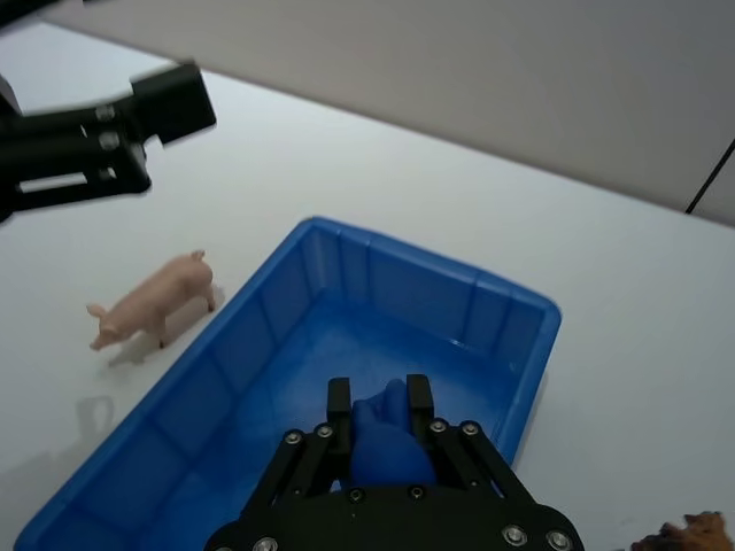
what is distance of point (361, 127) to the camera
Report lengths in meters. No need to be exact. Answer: around 0.51 meters
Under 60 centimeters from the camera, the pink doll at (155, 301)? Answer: yep
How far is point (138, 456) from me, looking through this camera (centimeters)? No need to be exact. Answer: around 24 centimeters
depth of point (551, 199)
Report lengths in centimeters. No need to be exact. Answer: around 43 centimeters
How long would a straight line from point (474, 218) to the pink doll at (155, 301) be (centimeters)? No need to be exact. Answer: around 28 centimeters
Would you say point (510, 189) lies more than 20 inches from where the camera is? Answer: nope
